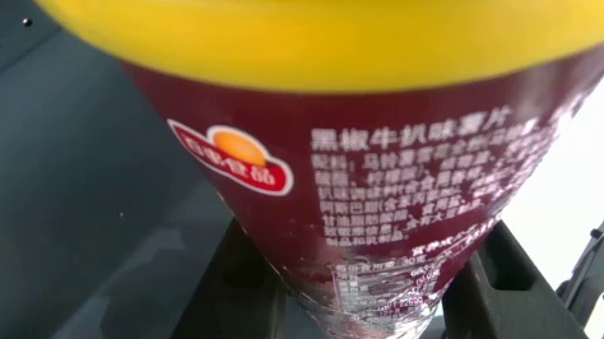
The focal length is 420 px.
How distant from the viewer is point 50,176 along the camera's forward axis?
0.771ft

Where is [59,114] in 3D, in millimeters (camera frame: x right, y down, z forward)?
(-142, -32, 252)

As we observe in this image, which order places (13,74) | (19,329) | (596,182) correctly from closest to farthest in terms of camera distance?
(19,329) < (13,74) < (596,182)

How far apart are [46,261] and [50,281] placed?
0.41 inches

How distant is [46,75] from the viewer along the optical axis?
26.3 cm

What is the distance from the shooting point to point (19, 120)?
248 millimetres

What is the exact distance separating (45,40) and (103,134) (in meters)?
0.082

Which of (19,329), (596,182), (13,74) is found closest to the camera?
(19,329)

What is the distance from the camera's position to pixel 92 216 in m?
0.228

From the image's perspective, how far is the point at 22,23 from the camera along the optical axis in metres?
0.261

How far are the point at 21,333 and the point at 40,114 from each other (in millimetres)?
123

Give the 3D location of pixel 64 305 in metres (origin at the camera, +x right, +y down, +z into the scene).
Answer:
(-0.117, 0.067, 0.208)

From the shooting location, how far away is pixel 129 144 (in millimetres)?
247

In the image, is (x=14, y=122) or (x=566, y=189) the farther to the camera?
(x=566, y=189)

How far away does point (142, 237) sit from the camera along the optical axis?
22.5cm

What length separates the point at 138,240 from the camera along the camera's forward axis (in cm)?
22.4

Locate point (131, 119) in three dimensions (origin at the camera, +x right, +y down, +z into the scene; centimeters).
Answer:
(-10.1, -3.0, 25.4)

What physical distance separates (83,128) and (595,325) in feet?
1.380

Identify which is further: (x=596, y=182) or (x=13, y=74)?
(x=596, y=182)

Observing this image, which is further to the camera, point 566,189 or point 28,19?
point 566,189

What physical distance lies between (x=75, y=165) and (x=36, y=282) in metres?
0.065

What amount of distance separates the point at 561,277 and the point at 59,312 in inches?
16.91

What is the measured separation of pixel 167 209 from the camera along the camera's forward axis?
23.2 cm
